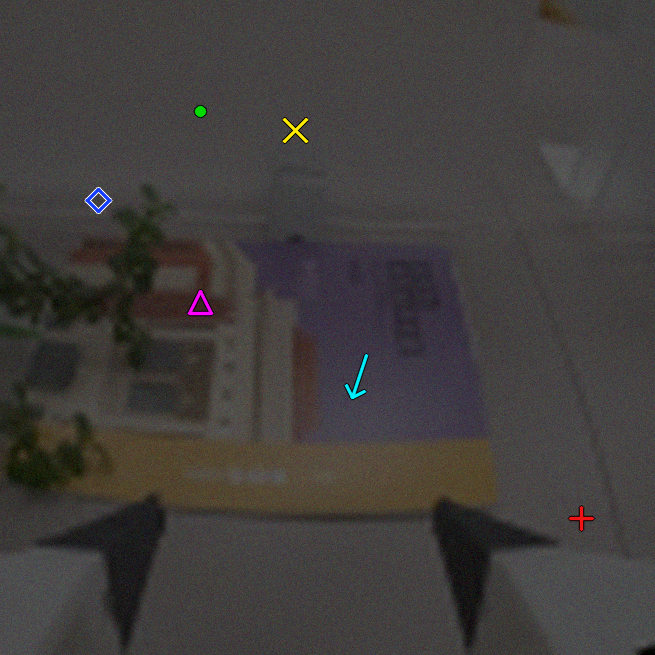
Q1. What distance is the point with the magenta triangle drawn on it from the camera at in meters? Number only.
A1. 0.329

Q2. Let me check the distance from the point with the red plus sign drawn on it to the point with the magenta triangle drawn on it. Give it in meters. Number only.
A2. 0.256

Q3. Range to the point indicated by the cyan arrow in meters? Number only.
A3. 0.300

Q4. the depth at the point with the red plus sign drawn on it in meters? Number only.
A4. 0.273

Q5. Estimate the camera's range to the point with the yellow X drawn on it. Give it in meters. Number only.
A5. 0.338

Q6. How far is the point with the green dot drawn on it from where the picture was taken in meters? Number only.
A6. 0.323

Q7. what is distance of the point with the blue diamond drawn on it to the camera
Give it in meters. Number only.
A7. 0.368

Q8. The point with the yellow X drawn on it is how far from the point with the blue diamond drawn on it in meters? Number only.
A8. 0.152

